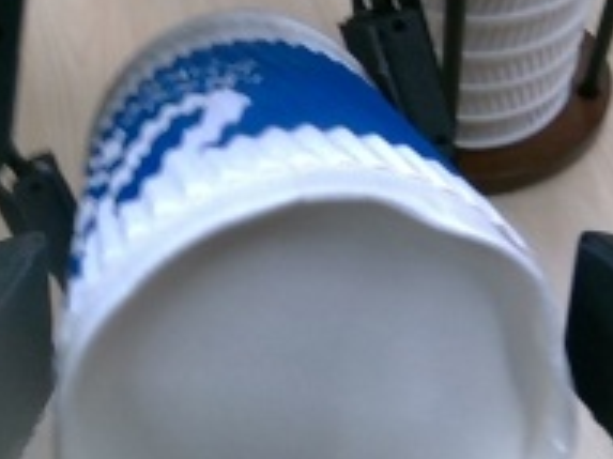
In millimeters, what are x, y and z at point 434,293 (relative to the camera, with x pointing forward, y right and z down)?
(85, 15, 8)

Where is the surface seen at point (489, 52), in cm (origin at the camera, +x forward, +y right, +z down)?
(23.2, 5.9, -5.7)

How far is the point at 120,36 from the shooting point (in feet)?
1.17

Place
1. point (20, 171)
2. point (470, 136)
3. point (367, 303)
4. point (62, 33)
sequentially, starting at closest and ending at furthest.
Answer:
point (367, 303) → point (20, 171) → point (470, 136) → point (62, 33)

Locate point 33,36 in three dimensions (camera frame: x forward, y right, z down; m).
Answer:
(0.366, -0.148, -0.105)

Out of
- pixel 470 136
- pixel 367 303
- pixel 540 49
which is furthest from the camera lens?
pixel 470 136

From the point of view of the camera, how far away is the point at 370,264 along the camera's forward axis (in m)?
0.08

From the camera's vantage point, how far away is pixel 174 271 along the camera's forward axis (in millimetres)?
77

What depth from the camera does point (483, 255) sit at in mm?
83

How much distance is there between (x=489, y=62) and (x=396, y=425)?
0.562 feet

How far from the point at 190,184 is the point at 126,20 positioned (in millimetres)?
312

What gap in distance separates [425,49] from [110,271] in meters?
0.10

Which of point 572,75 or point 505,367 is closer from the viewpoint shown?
point 505,367

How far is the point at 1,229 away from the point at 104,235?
0.24 m

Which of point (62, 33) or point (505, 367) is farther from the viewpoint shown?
point (62, 33)

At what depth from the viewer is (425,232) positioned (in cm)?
8.1

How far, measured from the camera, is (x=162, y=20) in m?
0.36

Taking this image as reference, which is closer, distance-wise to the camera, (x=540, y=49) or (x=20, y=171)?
(x=20, y=171)

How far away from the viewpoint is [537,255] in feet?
0.85

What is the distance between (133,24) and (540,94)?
0.21 metres

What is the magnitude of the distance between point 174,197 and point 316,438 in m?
0.04

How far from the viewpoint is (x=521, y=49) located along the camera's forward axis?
23.3 centimetres

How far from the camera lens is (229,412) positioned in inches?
3.38
